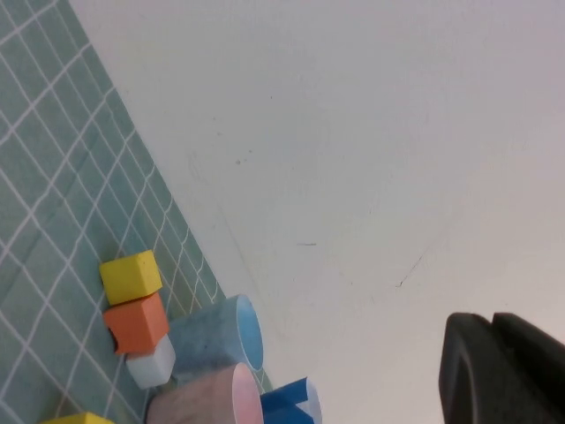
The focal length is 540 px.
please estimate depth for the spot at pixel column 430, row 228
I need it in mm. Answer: 698 mm
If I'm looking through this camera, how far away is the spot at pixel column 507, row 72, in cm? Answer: 58.1 cm
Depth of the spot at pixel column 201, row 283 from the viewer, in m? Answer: 0.685 m
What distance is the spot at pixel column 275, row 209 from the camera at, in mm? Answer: 677 mm
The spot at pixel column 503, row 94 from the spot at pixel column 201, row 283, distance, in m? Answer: 0.420 m
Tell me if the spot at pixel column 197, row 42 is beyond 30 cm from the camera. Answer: yep
